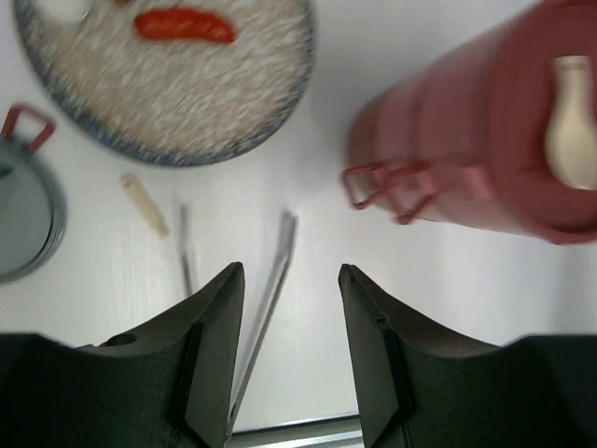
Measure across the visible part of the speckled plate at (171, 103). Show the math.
Real span ≈ 24.8 cm
Edge pixels: (42, 83), (307, 83)
Span in the image = 307 − 42 = 265 px
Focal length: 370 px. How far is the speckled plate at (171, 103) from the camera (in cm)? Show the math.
Depth = focal length × real span / span in the image = 370 × 24.8 / 265 = 34.6 cm
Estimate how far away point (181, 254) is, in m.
0.389
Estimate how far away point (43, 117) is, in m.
0.343
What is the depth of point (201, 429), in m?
0.084
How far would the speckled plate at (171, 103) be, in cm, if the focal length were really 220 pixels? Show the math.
Depth = focal length × real span / span in the image = 220 × 24.8 / 265 = 20.6 cm
